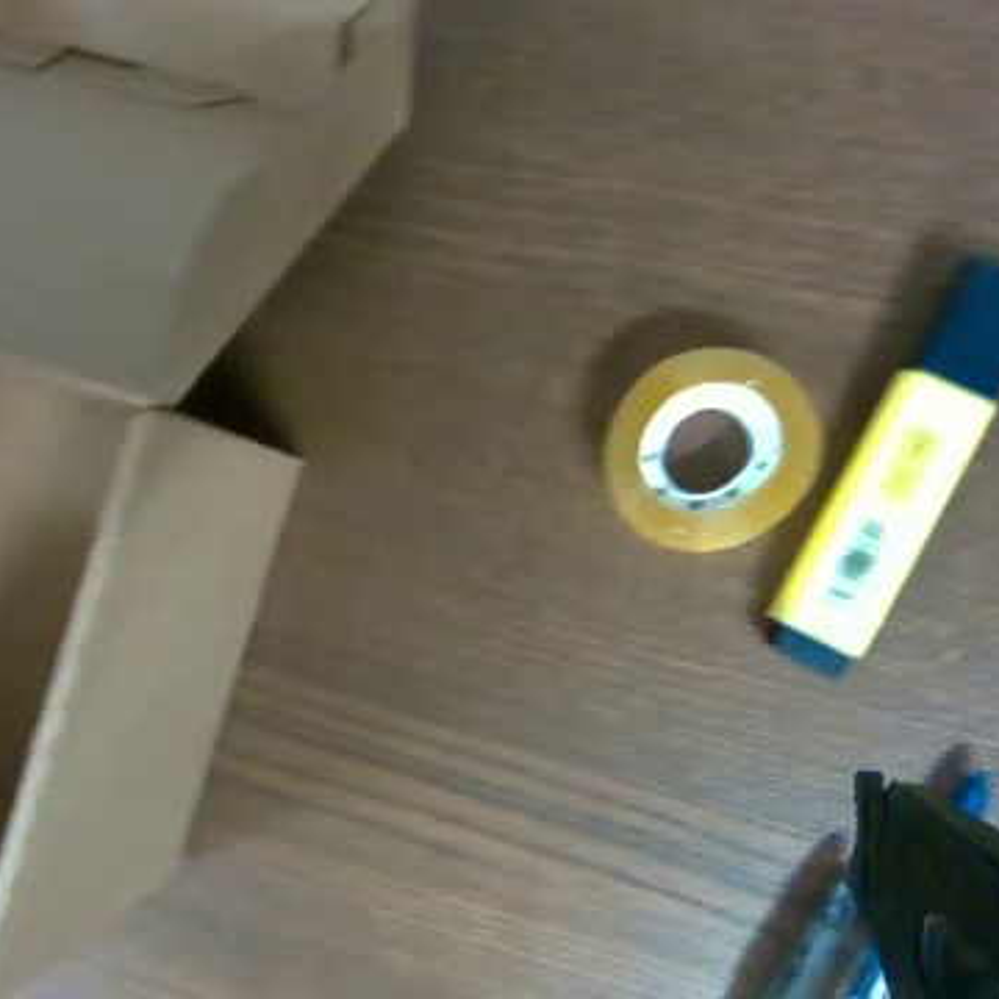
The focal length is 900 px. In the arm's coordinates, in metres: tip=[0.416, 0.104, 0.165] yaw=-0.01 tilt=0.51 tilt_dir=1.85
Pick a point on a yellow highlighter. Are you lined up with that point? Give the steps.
Yellow highlighter: at (939, 406)
Spot straight below the gripper: (523, 650)
Gap right in the picture ≈ 0.110 m
Gap up in the picture ≈ 0.069 m
Picture right, in the arm's axes = (cos(yaw), sin(yaw)) = (cos(-0.01), sin(-0.01)) = (1.000, -0.010)
Picture up, in the arm's axes = (-sin(yaw), cos(yaw)) = (0.010, 1.000)
Move = gap right × picture right + gap up × picture up = 0.110 × (1.000, -0.010) + 0.069 × (0.010, 1.000) = (0.111, 0.068) m
Target = tip + move = (0.416, 0.104) + (0.111, 0.068) = (0.527, 0.172) m
Length of the move = √(0.111² + 0.068²) = 0.130 m
Lined up (within 0.02 m)? 0.130 ≥ 0.02, so no
